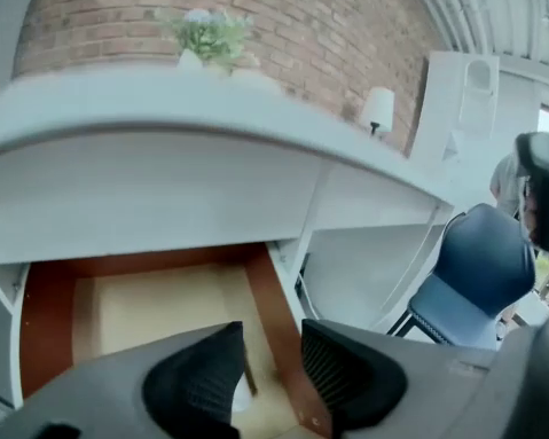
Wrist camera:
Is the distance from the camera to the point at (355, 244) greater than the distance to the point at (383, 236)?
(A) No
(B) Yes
B
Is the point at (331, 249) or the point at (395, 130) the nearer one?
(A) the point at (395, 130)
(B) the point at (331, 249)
B
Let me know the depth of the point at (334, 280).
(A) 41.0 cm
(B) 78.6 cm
B
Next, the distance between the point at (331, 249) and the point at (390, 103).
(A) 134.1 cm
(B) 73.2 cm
B
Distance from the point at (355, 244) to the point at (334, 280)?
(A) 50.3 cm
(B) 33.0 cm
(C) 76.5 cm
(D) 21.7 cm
D
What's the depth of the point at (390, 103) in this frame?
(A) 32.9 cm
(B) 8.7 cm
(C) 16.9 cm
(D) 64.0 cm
D
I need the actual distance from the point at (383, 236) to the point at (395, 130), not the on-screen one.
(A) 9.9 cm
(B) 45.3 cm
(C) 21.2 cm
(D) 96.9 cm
D
